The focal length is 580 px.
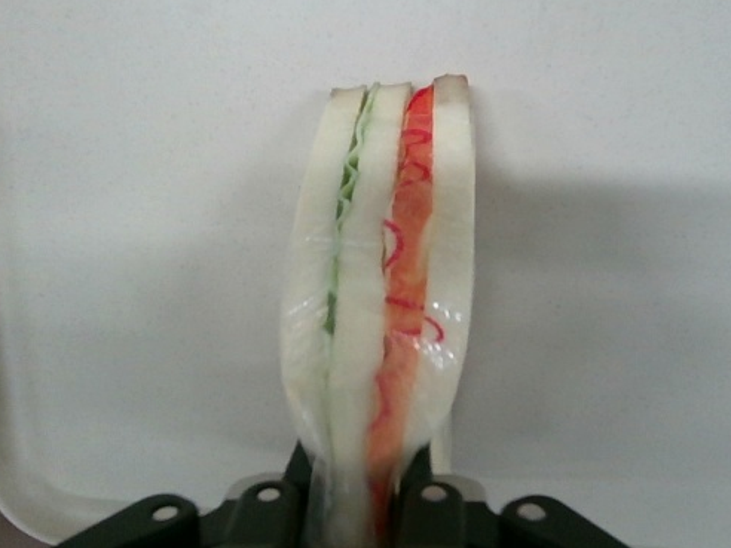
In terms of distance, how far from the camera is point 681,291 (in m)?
0.21

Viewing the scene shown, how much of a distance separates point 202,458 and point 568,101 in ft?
0.68

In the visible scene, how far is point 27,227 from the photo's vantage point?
23.0cm

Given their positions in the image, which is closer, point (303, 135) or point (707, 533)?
point (303, 135)

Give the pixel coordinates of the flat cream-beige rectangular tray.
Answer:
(704, 199)

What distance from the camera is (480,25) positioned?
18.8cm

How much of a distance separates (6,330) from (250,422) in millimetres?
105

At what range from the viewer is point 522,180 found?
202mm

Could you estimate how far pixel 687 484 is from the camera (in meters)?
0.23

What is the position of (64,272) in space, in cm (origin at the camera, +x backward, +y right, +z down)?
(-23.5, -11.7, -0.1)

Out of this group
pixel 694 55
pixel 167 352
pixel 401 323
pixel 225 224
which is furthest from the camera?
pixel 167 352

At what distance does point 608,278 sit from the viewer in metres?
0.21

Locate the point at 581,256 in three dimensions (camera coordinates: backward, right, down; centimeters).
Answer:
(-20.8, 8.0, -0.7)

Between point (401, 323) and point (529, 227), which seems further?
point (529, 227)

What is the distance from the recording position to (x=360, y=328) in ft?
0.44

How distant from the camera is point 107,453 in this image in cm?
26.1

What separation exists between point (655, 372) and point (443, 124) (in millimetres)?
137

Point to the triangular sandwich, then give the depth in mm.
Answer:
(381,303), 135 mm

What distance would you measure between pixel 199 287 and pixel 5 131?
8.8cm
